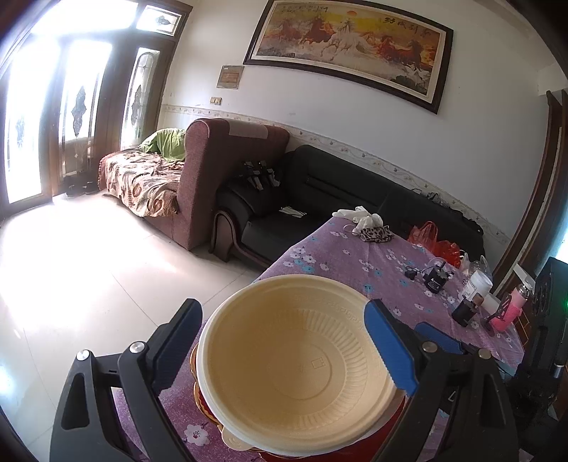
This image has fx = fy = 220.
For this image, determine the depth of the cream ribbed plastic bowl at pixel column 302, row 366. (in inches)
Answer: It's about 6.2 inches away.
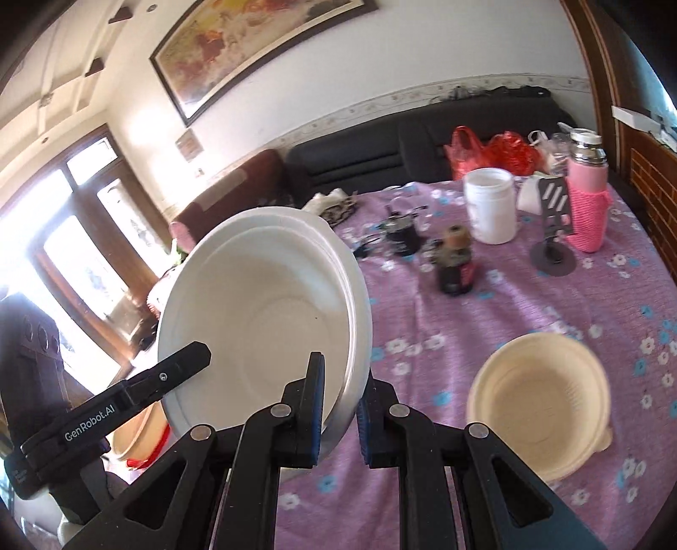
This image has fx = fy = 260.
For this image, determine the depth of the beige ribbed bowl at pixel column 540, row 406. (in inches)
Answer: It's about 7.2 inches away.
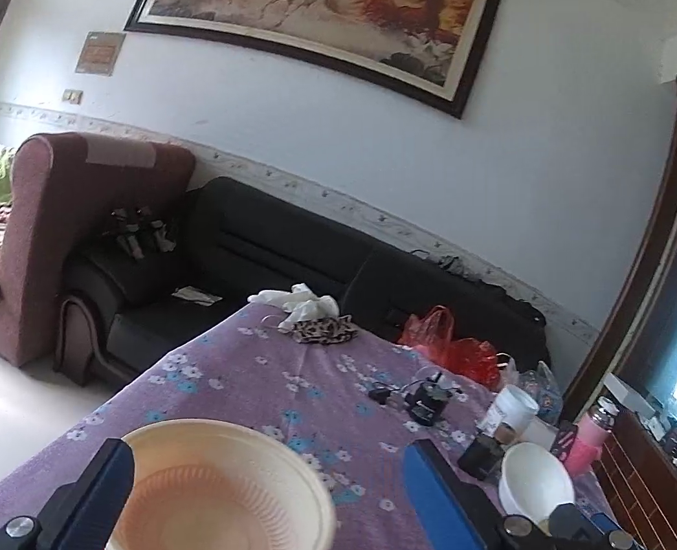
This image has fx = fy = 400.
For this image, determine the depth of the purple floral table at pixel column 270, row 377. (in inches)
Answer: It's about 22.1 inches away.
